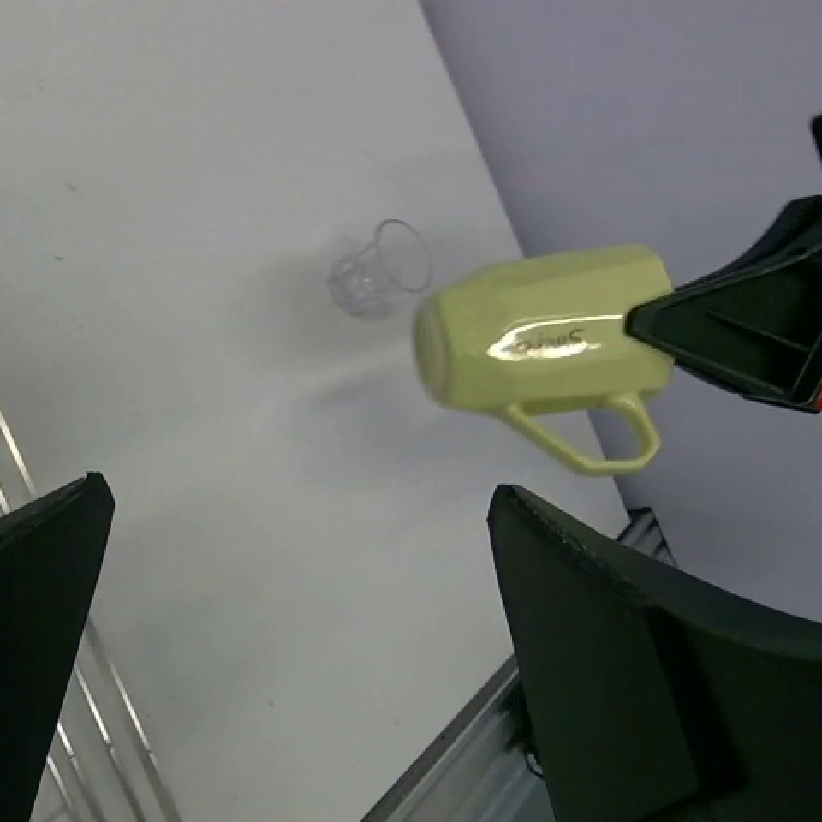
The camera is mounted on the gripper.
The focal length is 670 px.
Along the tool's pointing axis, how far past the tip is the pale yellow-green cup at <523, 341>?
(A) 0.146 m
(B) 0.073 m
(C) 0.036 m
A
Say whether the arm needs to shift left or right to align with the pale yellow-green cup at <523, 341>.
(A) left
(B) right
B
